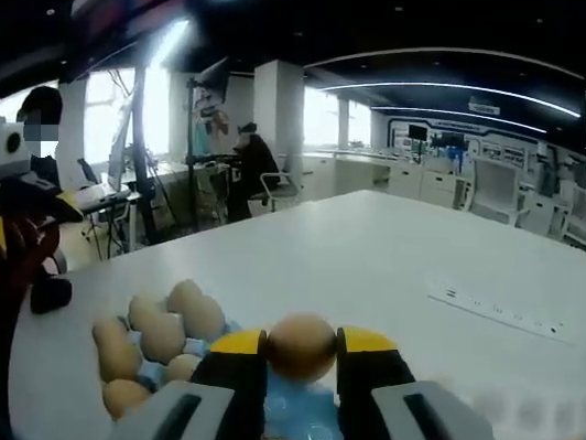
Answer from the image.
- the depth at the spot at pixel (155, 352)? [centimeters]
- Estimated at 14.2 cm.
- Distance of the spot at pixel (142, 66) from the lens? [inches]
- I'd estimate 17.0 in.
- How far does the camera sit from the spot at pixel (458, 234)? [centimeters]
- That's 49.4 cm.
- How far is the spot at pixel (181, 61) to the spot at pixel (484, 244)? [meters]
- Approximately 4.831 m.
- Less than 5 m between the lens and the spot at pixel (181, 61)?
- yes
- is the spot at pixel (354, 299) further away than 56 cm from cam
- no
